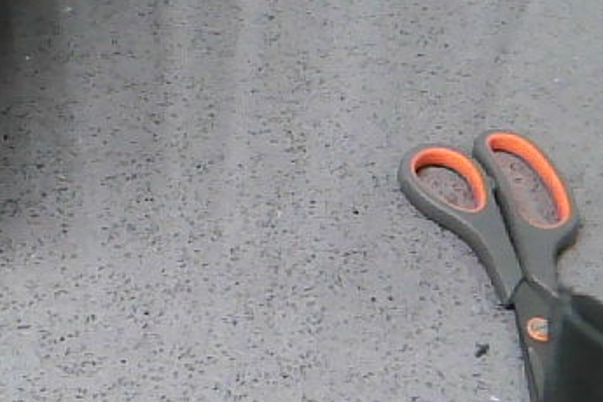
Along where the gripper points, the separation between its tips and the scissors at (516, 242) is 23.1 centimeters.
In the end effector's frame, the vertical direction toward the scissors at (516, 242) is down.
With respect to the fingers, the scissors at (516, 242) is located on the right.
